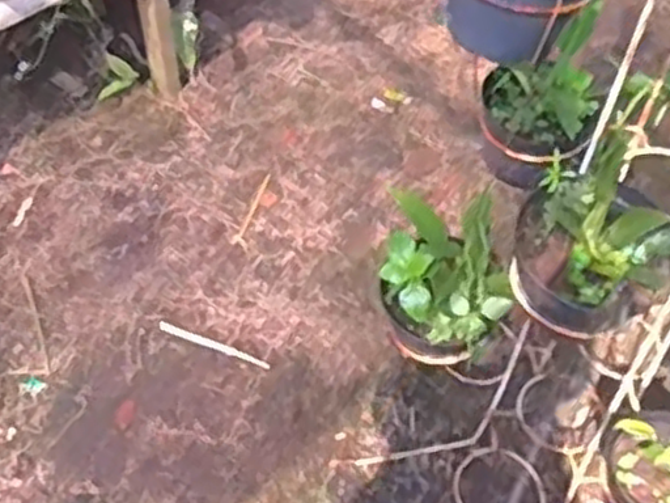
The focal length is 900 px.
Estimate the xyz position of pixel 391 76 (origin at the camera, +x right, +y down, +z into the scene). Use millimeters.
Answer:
(140, -429, 2190)

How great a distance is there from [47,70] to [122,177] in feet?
1.235

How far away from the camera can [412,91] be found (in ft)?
7.120

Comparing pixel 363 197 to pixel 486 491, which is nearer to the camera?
pixel 486 491

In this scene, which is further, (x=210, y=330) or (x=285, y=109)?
(x=285, y=109)

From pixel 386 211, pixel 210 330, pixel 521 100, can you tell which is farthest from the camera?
pixel 386 211

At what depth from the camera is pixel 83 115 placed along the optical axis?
2.039 m

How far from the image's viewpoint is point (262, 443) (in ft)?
5.315

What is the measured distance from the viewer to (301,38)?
2.228 metres

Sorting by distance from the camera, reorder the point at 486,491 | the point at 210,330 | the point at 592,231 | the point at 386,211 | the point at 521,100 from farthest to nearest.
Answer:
the point at 386,211 > the point at 210,330 > the point at 486,491 > the point at 521,100 > the point at 592,231

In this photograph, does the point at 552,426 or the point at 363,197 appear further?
the point at 363,197

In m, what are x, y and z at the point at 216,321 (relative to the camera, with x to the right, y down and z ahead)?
(-0.228, 0.134, 1.759)

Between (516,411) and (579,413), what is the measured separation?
0.176 meters

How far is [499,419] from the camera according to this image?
5.097ft

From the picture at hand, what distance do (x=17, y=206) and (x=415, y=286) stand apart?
108.6cm

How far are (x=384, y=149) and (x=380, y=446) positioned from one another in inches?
27.98

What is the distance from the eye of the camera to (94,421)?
5.332 ft

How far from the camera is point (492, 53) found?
79.0 cm

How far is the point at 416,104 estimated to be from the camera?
7.032 ft

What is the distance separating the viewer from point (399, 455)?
1.597m

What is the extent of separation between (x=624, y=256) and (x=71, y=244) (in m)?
1.272

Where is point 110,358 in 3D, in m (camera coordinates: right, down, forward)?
(-0.418, 0.198, 1.706)

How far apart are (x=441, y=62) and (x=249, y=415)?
3.424 feet
